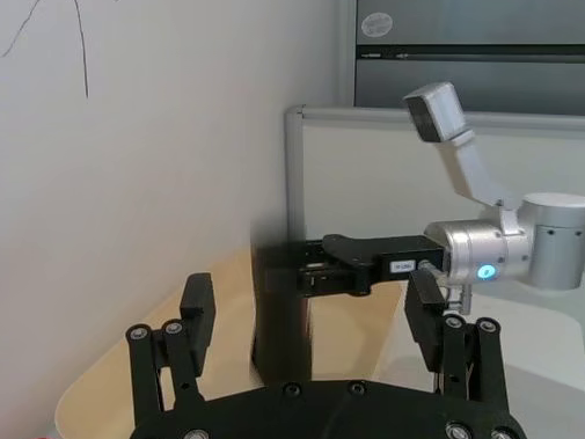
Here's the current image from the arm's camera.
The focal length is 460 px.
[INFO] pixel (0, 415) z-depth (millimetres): 408
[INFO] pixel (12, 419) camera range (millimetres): 419
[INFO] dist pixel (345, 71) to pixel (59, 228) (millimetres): 733
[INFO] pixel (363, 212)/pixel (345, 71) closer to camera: pixel (363, 212)
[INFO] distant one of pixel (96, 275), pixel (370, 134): pixel (370, 134)
